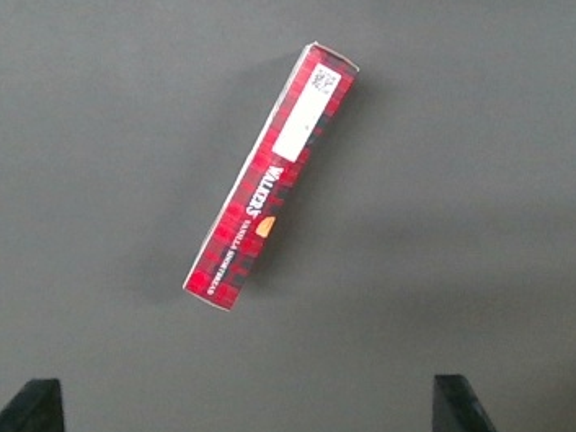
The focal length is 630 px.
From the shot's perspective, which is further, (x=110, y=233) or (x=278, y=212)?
(x=110, y=233)

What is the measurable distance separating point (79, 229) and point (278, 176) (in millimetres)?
201

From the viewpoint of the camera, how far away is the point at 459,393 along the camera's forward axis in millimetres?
130

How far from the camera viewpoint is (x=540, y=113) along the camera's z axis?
1.778ft

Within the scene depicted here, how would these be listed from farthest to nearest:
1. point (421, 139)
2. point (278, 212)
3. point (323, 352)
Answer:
1. point (323, 352)
2. point (421, 139)
3. point (278, 212)

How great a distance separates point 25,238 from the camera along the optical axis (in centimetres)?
56.5

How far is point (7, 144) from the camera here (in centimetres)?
54.7

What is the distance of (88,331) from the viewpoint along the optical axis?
58.5cm

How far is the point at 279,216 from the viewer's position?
563mm

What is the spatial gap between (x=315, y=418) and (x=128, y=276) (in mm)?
220

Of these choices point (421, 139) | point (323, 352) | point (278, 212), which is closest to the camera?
point (278, 212)

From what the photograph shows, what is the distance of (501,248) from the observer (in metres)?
0.569

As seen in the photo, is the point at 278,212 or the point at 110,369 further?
the point at 110,369

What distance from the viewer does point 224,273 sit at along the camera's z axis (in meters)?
0.499

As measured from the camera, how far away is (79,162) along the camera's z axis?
550 millimetres

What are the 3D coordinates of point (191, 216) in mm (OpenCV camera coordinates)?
(-85, 0, 563)

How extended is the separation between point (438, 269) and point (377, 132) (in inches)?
5.37

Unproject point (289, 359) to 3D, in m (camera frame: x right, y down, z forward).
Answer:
(0.001, 0.132, 0.593)

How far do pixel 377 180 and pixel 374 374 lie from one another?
0.184m

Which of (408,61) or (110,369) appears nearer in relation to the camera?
(408,61)

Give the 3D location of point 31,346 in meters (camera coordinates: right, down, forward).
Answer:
(-0.235, 0.119, 0.587)

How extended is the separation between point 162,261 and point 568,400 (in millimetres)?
402

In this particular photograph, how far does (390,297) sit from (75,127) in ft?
1.041
